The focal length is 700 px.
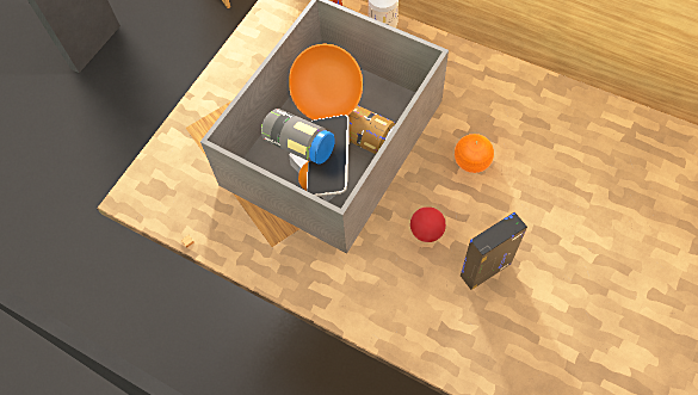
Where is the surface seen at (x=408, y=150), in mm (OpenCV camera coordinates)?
(120, -94, 1408)

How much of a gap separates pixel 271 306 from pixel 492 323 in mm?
1095

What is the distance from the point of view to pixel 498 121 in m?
1.451

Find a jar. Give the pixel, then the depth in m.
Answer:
(297, 136), 1.238 m

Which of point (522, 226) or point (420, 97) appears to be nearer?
point (522, 226)

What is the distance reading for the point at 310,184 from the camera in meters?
1.269

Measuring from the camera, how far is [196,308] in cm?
223.1

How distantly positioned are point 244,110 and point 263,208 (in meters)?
0.195

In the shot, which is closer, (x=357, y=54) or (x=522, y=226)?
(x=522, y=226)

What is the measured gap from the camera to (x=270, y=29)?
1588 millimetres

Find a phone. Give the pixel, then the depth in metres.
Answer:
(335, 164), 1.268 metres

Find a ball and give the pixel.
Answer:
(427, 224)

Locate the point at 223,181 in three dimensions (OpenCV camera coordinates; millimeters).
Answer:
(-247, -31, 1371)

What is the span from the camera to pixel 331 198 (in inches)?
54.26

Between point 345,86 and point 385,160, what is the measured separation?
197 millimetres

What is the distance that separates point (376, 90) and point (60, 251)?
139.3cm

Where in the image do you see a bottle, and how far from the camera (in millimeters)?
(383, 2), 1473 millimeters

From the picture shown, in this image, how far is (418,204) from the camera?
1371 millimetres

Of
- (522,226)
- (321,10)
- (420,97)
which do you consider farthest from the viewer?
(321,10)

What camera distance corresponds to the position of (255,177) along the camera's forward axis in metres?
1.252

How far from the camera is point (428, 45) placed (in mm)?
1335
